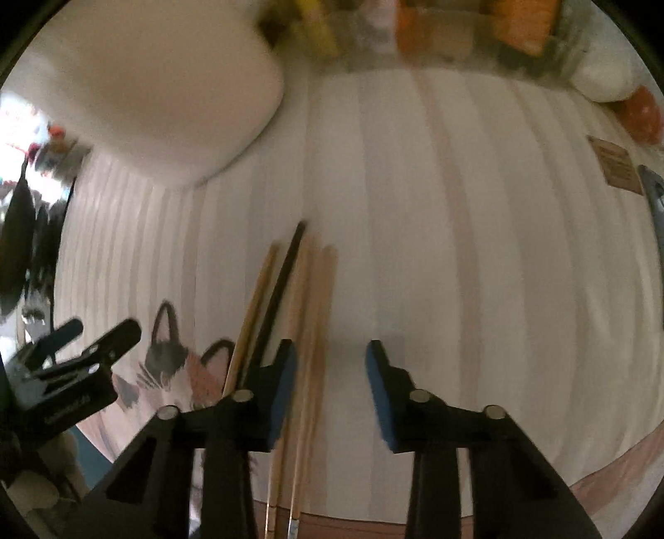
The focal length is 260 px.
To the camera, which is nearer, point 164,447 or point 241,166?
point 164,447

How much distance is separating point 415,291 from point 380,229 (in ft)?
0.128

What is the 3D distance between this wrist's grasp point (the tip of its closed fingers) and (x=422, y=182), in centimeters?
10.6

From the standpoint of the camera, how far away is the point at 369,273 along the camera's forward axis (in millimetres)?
135

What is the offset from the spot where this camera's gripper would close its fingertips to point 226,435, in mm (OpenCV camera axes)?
(-30, 4, -75)

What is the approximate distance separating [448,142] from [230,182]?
0.157m

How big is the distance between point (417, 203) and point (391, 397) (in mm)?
104

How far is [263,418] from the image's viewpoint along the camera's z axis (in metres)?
0.065

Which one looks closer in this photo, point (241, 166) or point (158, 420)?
point (158, 420)

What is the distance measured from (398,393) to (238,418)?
5.1cm

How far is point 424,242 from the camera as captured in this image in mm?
130

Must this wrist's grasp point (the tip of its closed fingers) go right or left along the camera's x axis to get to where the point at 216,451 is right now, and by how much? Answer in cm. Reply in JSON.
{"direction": "left", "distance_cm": 3.0}

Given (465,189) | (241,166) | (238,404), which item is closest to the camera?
(238,404)

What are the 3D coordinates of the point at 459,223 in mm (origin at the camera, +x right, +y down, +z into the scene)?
(68, -32, 126)

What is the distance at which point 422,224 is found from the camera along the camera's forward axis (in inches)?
5.17

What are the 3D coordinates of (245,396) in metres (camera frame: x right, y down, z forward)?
(-0.028, 0.036, 0.070)

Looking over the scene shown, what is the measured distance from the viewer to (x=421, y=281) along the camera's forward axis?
12.7cm

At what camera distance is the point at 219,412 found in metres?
0.062

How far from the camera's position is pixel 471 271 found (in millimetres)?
121

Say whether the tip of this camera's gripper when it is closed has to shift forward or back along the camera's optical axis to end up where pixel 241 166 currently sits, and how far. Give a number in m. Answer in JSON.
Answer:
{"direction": "forward", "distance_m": 0.042}

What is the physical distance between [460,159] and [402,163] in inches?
1.48

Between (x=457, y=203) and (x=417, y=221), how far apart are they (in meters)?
0.027

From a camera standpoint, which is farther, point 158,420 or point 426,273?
point 426,273

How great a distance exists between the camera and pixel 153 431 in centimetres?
5.0

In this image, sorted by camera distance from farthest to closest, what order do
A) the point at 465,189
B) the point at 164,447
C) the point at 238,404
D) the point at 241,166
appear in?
the point at 241,166, the point at 465,189, the point at 238,404, the point at 164,447

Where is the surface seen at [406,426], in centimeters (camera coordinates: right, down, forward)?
(2.0, 4.1, 6.2)

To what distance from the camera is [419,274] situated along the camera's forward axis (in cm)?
12.8
